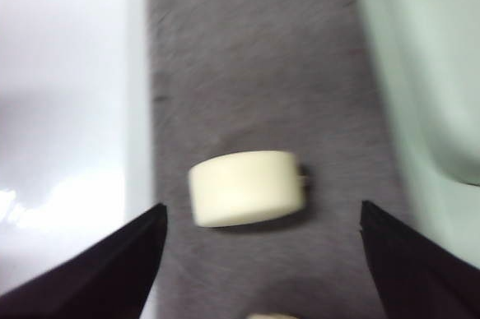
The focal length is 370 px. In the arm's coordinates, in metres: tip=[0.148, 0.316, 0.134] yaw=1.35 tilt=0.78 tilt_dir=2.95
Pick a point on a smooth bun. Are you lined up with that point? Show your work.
Smooth bun: pixel (247, 187)
Going straight down, the gripper lands at: (267, 246)
Gap right in the image ≈ -0.011 m
Gap up in the image ≈ 0.024 m
Image right, in the arm's axes = (cos(yaw), sin(yaw)) = (cos(1.35), sin(1.35)) = (0.219, 0.976)
Image up, in the arm's axes = (-sin(yaw), cos(yaw)) = (-0.976, 0.219)
Move = gap right · image right + gap up · image up = -0.011 · (0.219, 0.976) + 0.024 · (-0.976, 0.219) = (-0.026, -0.005) m
Goal = tip + move = (0.148, 0.316) + (-0.026, -0.005) = (0.122, 0.311) m
Distance to move = √((-0.026)² + (-0.005)²) = 0.026 m
Lined up (within 0.02 m)? 0.026 ≥ 0.02, so no
